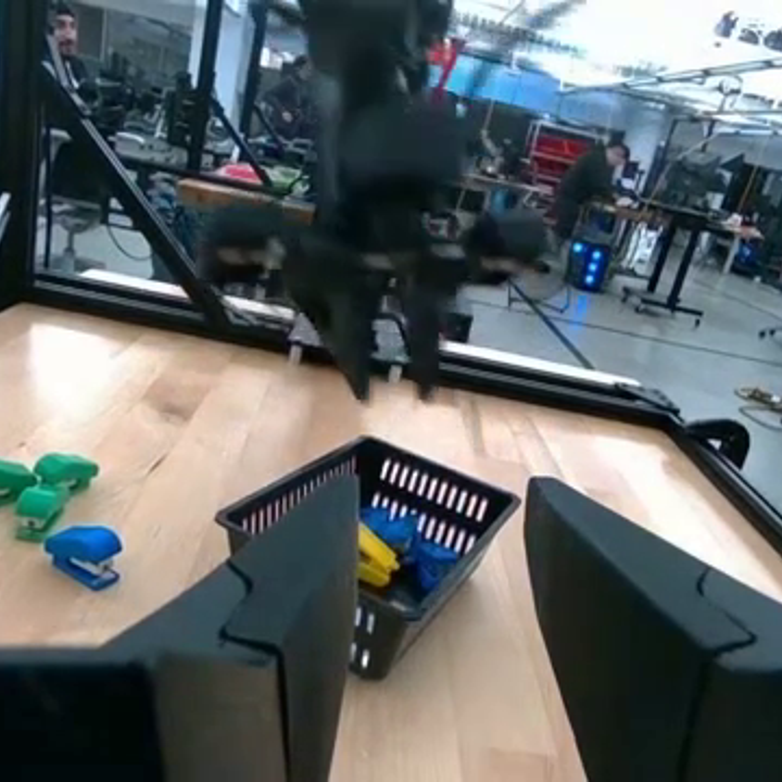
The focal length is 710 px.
How far does the hand have to reach forward to get level with the black slatted basket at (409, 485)? Use a full sentence. -> The axial distance from the jaws to the black slatted basket is 31 cm.
